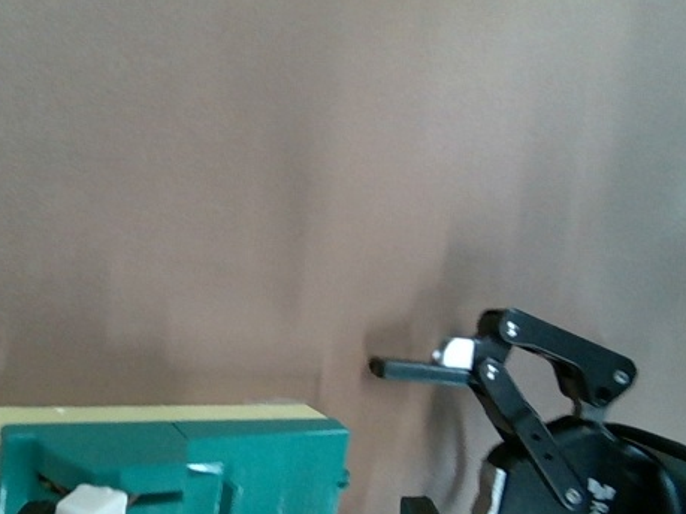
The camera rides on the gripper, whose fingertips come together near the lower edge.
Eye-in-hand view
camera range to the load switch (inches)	6.9
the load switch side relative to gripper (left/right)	left
